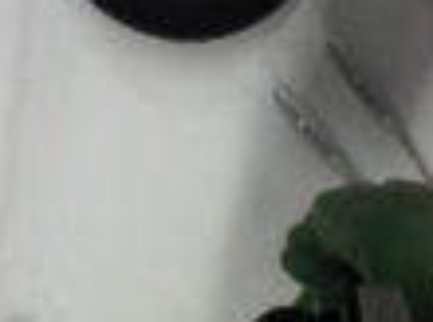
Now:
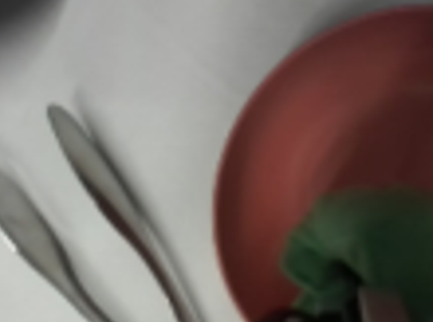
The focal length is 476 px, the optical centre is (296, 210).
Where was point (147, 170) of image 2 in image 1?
[395, 74]
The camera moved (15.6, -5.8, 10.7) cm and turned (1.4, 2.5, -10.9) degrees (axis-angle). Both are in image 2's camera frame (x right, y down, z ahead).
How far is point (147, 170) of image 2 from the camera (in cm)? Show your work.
Match in image 1: (395, 74)
Lens distortion: small
Without the rotation = (395, 74) rotated by (-1.4, -2.5, 10.9) degrees = (395, 106)
Parallax in x = 395 - 147 = 248 px
Pixels from centre = 395 - 296 = 99 px
Depth = (focal length * move right - pixels from centre * move ahead) / parallax = (476 * 15.6 - 99 * 10.7) / 248 = (7425.6 - 1059.3) / 248 = 6366.3 / 248 = 25.7 cm
